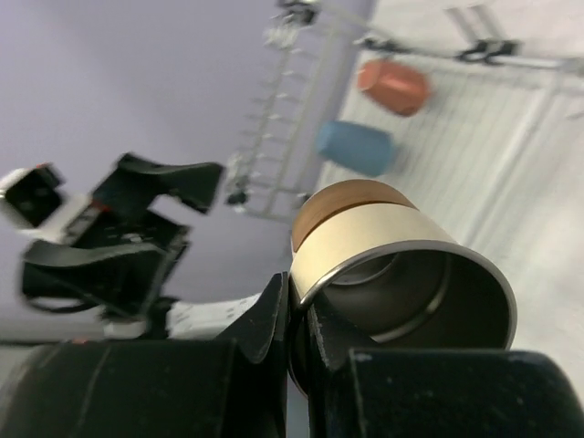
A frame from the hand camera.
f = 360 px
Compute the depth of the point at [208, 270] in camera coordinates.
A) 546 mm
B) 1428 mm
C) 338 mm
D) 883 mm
D

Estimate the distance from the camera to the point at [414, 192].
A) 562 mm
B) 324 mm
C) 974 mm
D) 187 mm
A

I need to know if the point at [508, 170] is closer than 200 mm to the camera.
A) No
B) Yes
A

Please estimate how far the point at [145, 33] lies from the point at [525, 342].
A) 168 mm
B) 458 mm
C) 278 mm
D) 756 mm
D

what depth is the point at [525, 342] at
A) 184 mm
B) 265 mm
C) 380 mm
C

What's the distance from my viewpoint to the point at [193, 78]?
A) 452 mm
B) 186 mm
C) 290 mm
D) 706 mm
D

